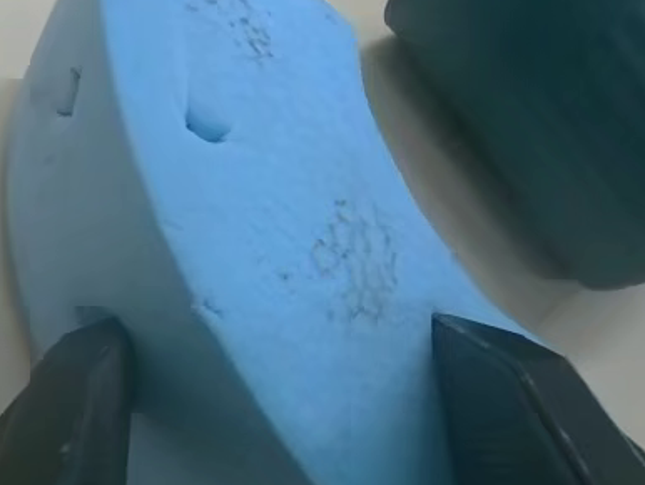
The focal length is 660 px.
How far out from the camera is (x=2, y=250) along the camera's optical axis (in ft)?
0.379

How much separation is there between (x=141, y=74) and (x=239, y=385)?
0.145 feet

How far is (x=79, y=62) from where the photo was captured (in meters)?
0.096

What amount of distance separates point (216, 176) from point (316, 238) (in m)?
0.017

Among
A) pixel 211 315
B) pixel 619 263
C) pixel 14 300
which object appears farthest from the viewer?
pixel 619 263

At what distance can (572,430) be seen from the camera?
0.226 ft

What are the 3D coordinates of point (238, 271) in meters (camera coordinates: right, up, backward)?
(-0.011, -0.004, -0.082)

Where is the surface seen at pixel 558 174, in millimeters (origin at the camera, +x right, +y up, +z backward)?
(61, 17, -182)

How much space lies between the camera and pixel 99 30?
0.090 metres

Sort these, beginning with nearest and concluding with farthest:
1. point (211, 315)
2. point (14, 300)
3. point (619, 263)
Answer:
point (211, 315), point (14, 300), point (619, 263)

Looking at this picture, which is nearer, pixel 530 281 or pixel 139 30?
pixel 139 30

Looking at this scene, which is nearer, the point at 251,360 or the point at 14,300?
the point at 251,360

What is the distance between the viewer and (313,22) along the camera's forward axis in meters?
0.123

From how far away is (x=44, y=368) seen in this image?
7.3 cm

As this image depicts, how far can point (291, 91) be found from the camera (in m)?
0.110

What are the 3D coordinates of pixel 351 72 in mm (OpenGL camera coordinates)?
(5, 31, -123)

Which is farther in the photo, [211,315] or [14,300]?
[14,300]

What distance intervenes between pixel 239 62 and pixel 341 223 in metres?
0.030

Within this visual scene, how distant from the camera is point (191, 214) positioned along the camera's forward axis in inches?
3.21

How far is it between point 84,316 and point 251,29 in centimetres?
5.5

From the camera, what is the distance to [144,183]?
8.0 centimetres

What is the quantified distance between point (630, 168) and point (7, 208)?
0.475ft

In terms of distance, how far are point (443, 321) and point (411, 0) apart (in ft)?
0.398
